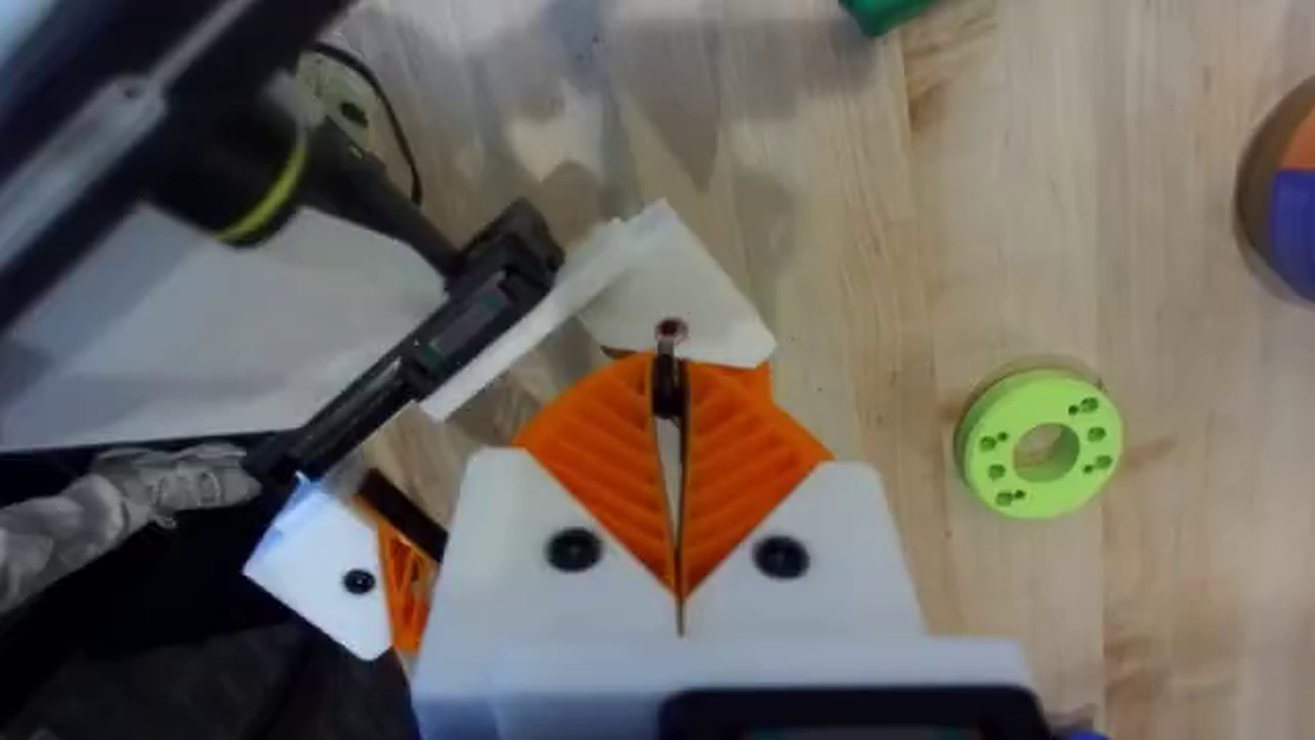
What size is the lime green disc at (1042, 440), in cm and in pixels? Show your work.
Actual size ≈ 8.6 cm
Endpoints: (983, 500), (1096, 387)
Apparent size = sqrt((1096 - 983)^2 + (500 - 387)^2) = 160 px
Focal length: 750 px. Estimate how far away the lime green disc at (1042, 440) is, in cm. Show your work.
Depth = focal length * actual size / apparent size = 750 * 8.6 / 160 = 40.3 cm
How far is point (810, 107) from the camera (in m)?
0.37
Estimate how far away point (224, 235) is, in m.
0.09
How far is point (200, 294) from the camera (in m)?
0.13
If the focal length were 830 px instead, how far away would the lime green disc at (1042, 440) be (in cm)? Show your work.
Depth = focal length * actual size / apparent size = 830 * 8.6 / 160 = 44.6 cm
